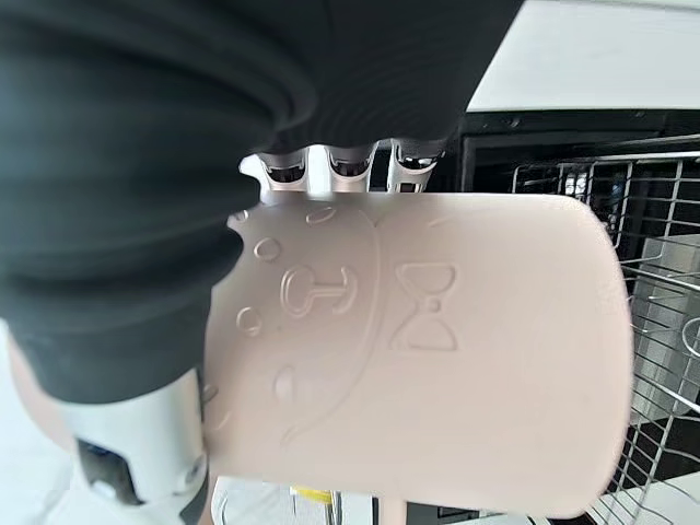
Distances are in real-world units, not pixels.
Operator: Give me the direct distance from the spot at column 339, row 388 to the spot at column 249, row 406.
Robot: 0.024 meters
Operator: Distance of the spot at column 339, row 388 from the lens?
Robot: 0.084 meters
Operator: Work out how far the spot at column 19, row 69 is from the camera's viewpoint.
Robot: 0.038 meters
